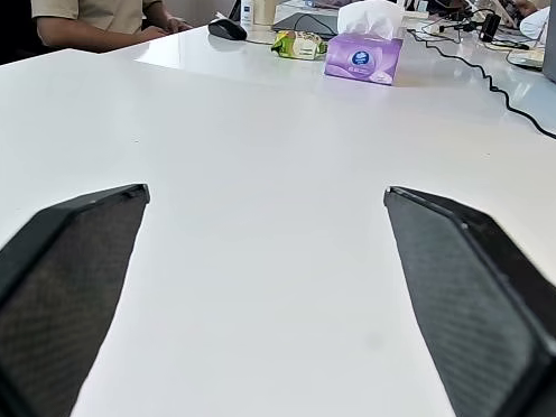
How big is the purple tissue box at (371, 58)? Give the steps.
True span ~ 11.6 cm
Endpoints: (327, 51), (397, 63)
Span in the image = sqrt((397 - 327)**2 + (63 - 51)**2) = 71 px
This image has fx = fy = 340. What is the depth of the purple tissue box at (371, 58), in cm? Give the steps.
Depth = focal length * true span / span in the image = 340 * 11.6 / 71 = 55.5 cm
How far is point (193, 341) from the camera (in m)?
0.178
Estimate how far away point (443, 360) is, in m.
0.069
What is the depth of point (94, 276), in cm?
7.2
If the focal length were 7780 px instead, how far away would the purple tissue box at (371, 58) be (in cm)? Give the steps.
Depth = focal length * true span / span in the image = 7780 * 11.6 / 71 = 1271.1 cm
